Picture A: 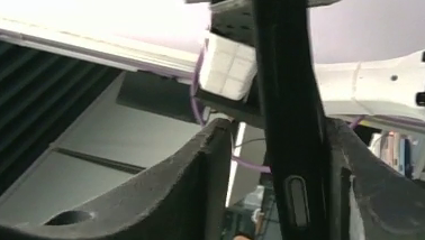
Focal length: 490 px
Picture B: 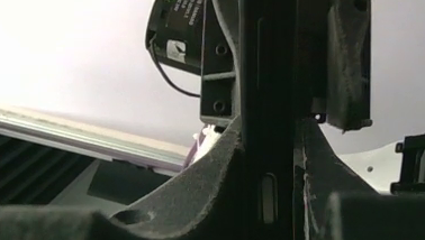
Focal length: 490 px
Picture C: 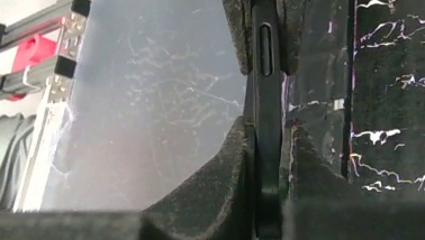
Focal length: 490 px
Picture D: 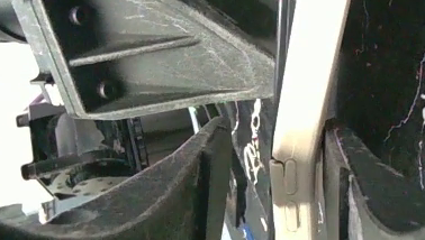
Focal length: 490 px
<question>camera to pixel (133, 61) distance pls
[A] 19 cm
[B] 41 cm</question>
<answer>A</answer>
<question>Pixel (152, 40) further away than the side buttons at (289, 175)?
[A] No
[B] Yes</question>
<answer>B</answer>
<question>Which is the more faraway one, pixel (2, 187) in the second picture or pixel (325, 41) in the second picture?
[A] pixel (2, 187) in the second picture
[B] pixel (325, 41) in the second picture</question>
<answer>A</answer>
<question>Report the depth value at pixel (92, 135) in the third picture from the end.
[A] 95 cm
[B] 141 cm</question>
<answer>A</answer>
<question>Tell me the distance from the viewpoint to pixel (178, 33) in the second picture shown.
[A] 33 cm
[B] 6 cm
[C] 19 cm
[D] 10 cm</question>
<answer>A</answer>
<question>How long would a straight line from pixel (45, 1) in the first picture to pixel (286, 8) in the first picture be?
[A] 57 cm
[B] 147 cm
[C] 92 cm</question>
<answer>C</answer>
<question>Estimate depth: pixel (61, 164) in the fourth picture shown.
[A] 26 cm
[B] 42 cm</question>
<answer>B</answer>
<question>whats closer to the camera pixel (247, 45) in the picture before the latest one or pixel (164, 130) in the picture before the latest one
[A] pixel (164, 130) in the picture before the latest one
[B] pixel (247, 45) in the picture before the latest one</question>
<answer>B</answer>
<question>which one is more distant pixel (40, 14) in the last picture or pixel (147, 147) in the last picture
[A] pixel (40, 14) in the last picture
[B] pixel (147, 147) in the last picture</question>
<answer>B</answer>
